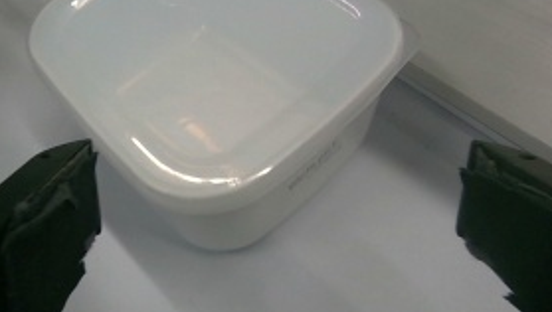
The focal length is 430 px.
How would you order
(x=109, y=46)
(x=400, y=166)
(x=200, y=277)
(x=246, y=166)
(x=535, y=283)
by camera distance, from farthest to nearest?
1. (x=400, y=166)
2. (x=200, y=277)
3. (x=109, y=46)
4. (x=246, y=166)
5. (x=535, y=283)

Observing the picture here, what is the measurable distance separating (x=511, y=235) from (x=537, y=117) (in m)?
0.134

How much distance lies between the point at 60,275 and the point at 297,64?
0.333 feet

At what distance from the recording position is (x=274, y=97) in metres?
0.139

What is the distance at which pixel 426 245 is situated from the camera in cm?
18.0

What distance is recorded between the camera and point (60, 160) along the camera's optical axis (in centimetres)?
7.8

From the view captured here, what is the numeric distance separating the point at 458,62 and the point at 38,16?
18.6cm

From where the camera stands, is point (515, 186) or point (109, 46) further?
point (109, 46)

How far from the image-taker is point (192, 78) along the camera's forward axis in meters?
0.144

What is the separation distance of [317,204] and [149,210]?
7.4cm

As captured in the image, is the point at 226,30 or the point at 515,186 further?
the point at 226,30

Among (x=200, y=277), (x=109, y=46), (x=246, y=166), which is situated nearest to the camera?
(x=246, y=166)

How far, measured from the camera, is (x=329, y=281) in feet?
0.569

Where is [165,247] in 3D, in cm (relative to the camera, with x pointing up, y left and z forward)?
(-3.9, 4.7, 18.1)

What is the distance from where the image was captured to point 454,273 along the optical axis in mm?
175

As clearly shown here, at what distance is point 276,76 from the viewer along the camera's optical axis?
14.5 centimetres

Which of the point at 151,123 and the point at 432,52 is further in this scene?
the point at 432,52

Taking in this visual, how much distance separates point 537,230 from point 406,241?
107mm

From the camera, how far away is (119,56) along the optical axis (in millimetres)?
149

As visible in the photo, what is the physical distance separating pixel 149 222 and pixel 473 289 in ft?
0.437

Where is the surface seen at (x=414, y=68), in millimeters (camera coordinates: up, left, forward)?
(42, -66, 209)

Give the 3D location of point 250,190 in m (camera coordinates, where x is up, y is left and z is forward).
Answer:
(-0.010, 0.008, 0.123)

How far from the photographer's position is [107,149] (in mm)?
130
